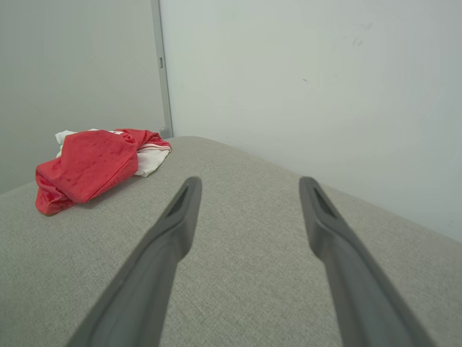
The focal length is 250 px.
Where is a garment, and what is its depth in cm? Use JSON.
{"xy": [92, 162], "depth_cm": 39.2}
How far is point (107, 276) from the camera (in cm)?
27.5
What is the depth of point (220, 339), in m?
0.22
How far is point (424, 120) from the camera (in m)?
0.47
